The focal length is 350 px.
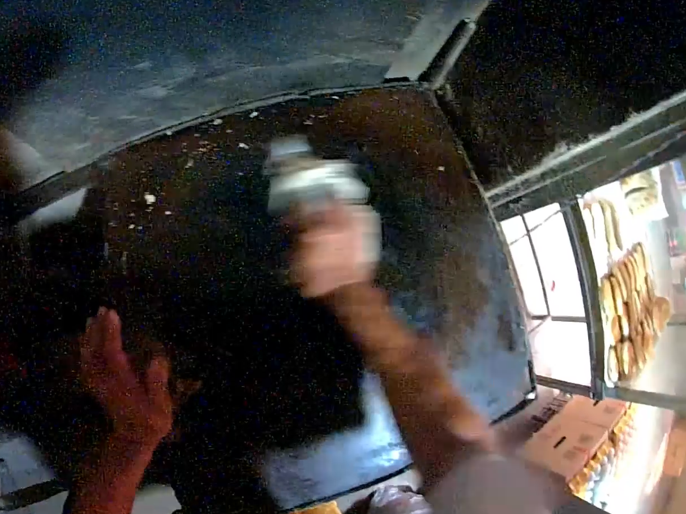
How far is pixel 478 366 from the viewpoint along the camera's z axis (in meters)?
0.501

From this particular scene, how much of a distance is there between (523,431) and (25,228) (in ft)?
2.991

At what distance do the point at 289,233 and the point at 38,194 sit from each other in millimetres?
425

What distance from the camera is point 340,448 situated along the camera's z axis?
44.1 centimetres

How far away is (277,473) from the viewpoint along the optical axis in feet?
1.373

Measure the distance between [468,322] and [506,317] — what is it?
0.283 feet

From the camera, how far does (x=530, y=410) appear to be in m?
0.506

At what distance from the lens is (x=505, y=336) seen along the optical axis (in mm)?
528

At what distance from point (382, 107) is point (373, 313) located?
364 mm

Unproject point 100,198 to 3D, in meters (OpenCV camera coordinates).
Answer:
(-0.358, -0.099, 0.428)

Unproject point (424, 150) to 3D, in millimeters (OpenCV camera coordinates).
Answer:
(146, -182, 570)

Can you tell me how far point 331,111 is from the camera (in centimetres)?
54.2

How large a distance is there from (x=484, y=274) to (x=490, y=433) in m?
0.256

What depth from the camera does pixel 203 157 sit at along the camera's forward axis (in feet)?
1.543

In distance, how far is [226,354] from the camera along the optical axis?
0.419 meters

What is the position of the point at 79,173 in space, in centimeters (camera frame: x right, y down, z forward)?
(-40.7, -14.7, 42.5)

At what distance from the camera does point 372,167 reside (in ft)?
1.735
